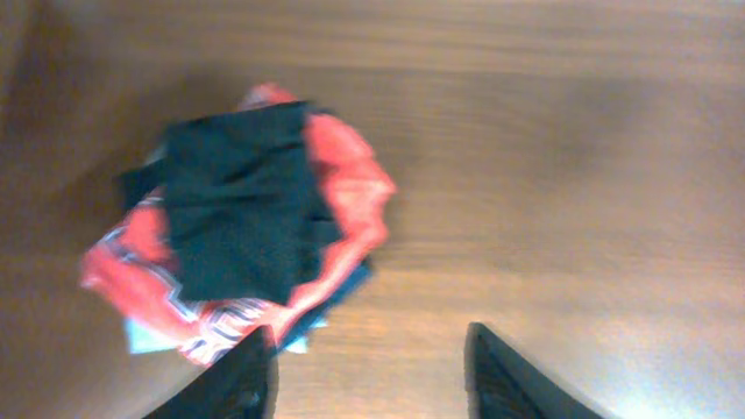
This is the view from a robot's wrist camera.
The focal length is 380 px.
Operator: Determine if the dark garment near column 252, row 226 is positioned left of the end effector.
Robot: yes
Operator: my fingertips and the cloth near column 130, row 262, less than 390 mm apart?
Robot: yes
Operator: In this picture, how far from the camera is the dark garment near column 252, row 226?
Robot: 316 mm
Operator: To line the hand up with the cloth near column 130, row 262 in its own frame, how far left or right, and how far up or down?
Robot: left: 210 mm, then down: 111 mm
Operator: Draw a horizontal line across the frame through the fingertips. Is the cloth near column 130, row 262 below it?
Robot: no
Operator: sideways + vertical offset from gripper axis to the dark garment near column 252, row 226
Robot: left: 102 mm, then down: 79 mm
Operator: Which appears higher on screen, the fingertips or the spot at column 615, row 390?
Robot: the fingertips
